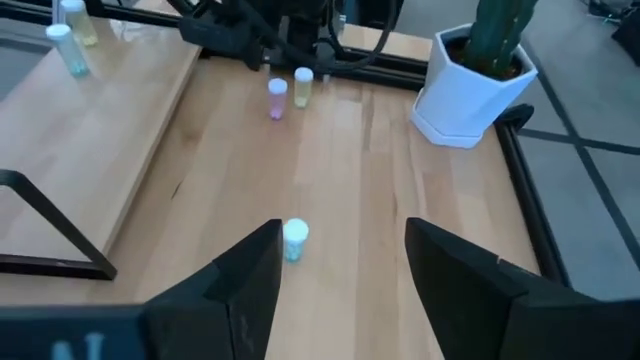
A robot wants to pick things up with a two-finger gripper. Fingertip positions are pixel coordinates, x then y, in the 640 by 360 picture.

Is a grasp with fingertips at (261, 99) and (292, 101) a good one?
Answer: Yes

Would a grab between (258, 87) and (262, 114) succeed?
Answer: No

